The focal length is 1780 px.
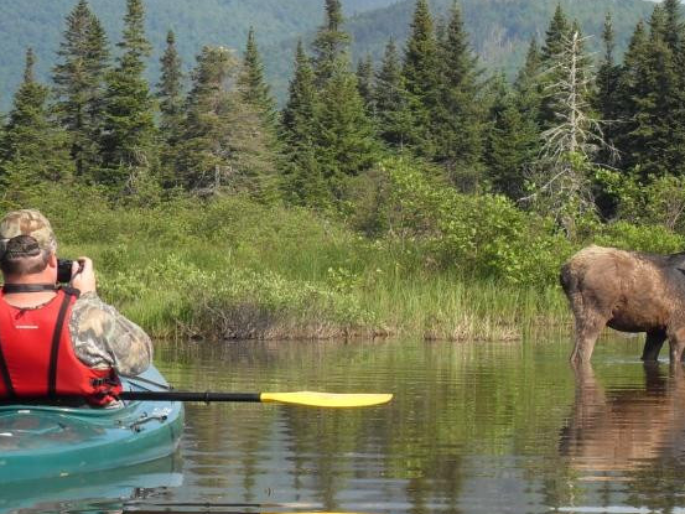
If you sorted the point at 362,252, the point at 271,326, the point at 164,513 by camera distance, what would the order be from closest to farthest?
1. the point at 164,513
2. the point at 271,326
3. the point at 362,252

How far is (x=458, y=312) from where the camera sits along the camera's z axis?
33.2 metres

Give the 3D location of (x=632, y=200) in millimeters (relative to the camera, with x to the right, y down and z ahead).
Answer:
(8198, -1611, 50412)

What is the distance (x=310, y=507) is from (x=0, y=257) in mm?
2531

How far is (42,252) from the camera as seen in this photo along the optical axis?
11287 mm

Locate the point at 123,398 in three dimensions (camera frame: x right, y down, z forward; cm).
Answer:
(-162, 104, 1313)

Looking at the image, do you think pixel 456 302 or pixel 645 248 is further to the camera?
pixel 645 248

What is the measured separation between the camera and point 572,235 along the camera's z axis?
44209 millimetres

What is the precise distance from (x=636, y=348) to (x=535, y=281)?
656 centimetres

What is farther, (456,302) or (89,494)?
(456,302)

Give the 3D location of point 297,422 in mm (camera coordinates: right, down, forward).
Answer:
(-422, 1571, 16840)

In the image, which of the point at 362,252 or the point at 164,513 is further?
the point at 362,252

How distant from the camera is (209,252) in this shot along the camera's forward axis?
135ft

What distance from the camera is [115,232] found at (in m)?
55.4

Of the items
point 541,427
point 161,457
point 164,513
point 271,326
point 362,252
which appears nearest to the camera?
point 164,513

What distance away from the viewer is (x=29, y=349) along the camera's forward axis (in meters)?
11.5

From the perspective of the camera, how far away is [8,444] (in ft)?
36.3

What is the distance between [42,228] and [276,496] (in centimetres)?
228

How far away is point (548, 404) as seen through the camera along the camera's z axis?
18415mm

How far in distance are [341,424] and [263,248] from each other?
25552 millimetres

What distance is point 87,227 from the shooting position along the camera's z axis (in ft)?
186

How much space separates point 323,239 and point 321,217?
25.9 m

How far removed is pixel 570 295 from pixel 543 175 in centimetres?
4959
